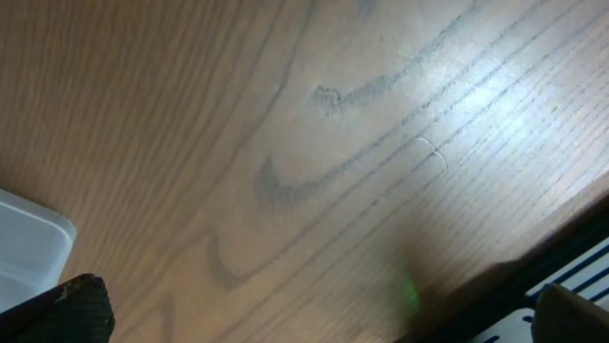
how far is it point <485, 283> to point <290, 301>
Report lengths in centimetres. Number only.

15.1

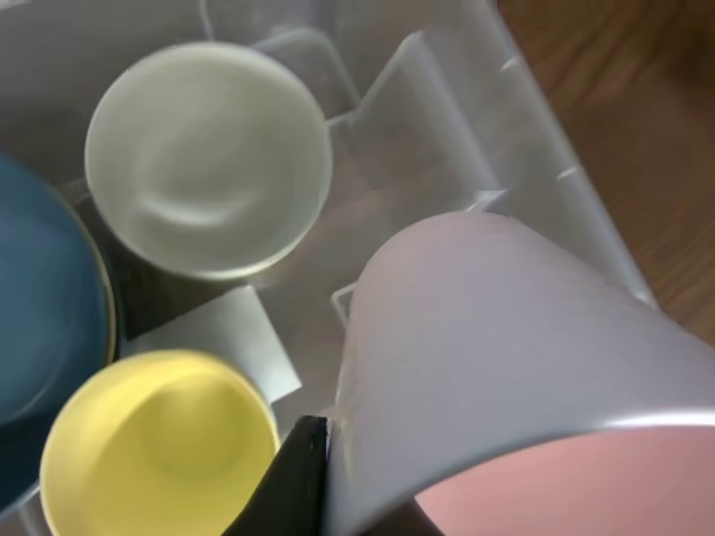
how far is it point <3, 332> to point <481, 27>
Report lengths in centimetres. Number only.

27.1

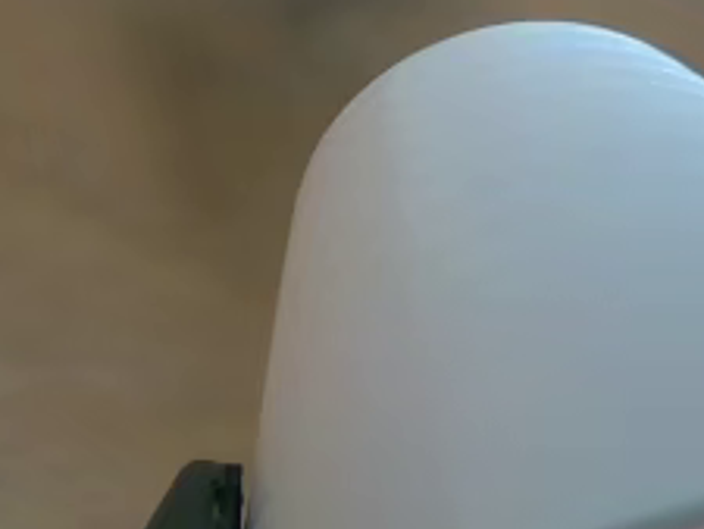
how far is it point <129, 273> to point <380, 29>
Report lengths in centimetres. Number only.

15.2

